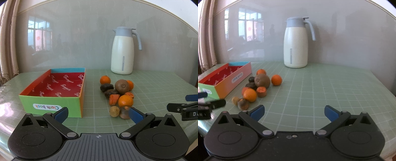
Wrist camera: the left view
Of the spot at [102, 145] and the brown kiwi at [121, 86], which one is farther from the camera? The brown kiwi at [121, 86].
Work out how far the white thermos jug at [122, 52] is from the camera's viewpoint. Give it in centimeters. 44.5cm.
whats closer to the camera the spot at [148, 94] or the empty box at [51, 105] The empty box at [51, 105].
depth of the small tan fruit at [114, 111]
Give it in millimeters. 199mm.
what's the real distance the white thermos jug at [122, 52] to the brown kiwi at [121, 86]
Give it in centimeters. 25.3cm.
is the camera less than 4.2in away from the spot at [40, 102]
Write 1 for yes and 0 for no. 0
